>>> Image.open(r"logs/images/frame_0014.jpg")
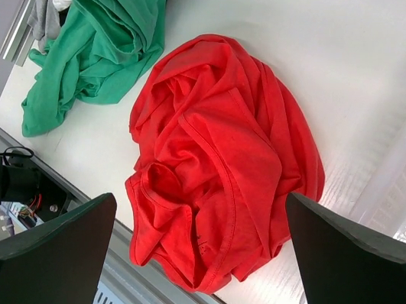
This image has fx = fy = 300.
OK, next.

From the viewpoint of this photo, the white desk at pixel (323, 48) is 0.364 meters away.
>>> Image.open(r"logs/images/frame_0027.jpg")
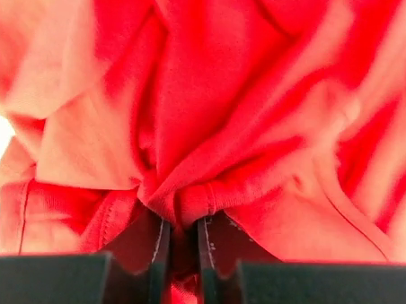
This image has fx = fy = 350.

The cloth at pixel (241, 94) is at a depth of 0.119 meters.
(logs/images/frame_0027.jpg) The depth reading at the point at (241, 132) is 0.113 meters.
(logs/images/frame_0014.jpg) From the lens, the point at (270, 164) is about 0.307 meters away.
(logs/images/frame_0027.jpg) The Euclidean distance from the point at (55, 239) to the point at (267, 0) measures 0.113 meters.
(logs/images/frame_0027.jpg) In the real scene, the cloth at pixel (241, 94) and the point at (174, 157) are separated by 0.032 meters, point to point.
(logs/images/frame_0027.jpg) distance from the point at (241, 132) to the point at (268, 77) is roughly 0.023 meters
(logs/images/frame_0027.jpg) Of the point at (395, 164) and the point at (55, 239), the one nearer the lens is the point at (55, 239).
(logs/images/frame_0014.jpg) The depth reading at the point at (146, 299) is 0.400 meters.
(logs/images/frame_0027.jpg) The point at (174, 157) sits 0.111 meters from the camera.
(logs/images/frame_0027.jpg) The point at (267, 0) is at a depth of 0.123 meters.
